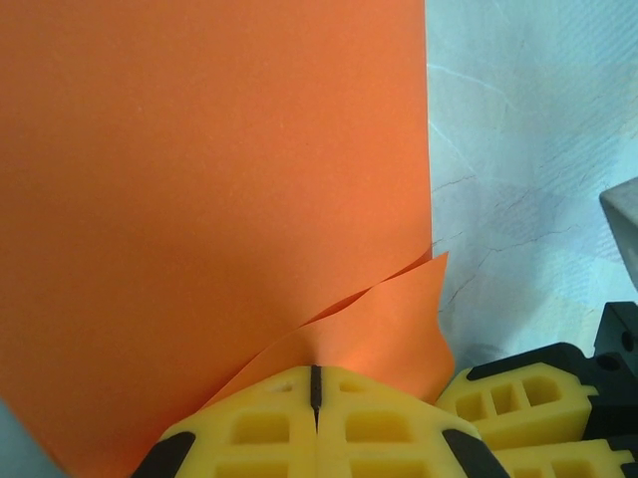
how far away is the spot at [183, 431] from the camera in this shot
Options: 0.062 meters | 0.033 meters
0.062 meters
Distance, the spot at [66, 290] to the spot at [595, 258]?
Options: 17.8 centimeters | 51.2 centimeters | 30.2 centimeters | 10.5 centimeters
30.2 centimeters
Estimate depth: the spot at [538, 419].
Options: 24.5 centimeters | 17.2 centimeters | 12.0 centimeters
12.0 centimeters
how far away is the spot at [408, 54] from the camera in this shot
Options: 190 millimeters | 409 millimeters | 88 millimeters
88 millimeters
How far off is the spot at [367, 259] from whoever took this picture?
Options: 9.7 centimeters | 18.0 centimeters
9.7 centimeters
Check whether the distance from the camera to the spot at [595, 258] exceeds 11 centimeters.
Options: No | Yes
Yes
